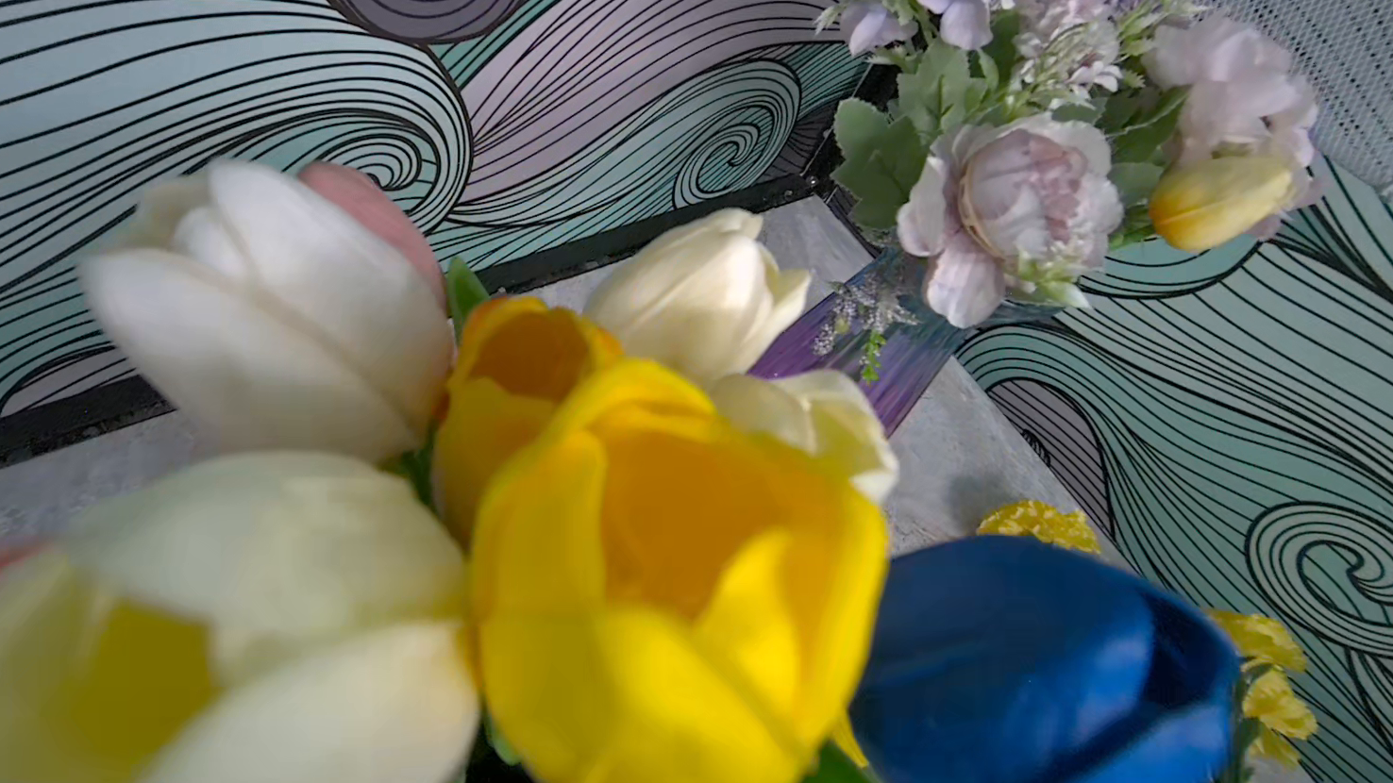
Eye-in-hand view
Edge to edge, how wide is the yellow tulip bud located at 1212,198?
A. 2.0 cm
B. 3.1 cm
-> B
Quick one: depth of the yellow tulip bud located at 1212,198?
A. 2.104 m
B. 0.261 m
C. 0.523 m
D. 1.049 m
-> B
